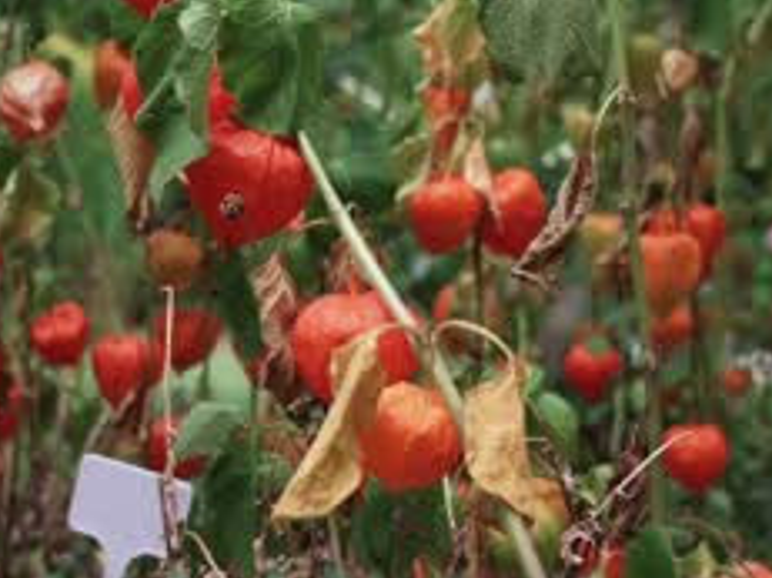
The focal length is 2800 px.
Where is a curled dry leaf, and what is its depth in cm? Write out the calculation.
Location: (335, 436)
Edges: (305, 516), (379, 329)
Span in pixels = √((379 - 305)² + (516 - 329)²) = 201 px
Physical span ≈ 6.6 cm
Depth = focal length · physical span / span in pixels = 2800 · 6.6 / 201 = 91.9 cm
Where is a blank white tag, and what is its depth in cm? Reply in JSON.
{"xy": [121, 519], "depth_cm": 109.5}
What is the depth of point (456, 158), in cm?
116.1
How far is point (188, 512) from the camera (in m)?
1.104
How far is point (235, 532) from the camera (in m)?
1.083
